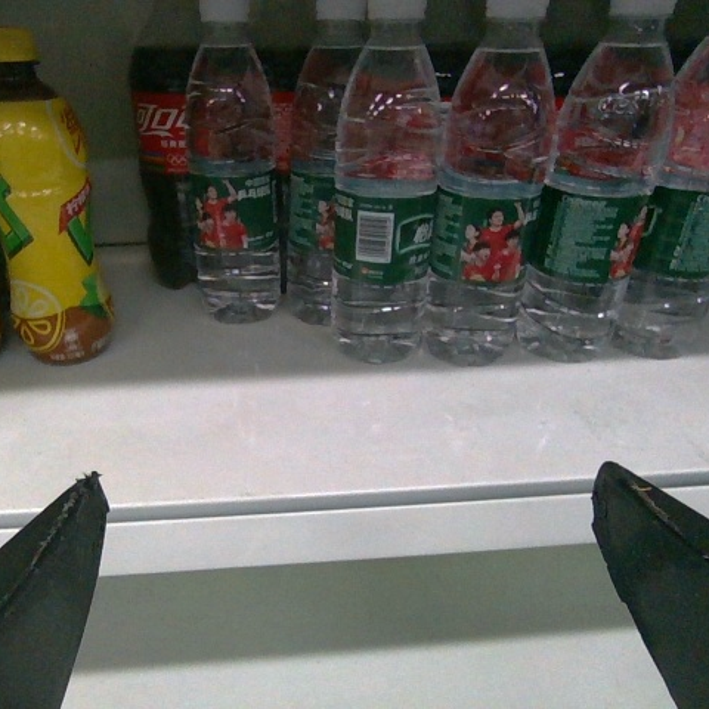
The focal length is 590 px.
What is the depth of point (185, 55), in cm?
41.3
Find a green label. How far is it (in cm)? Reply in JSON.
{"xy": [480, 235], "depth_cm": 34.9}
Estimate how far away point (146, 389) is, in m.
0.38
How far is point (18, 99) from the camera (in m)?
0.32
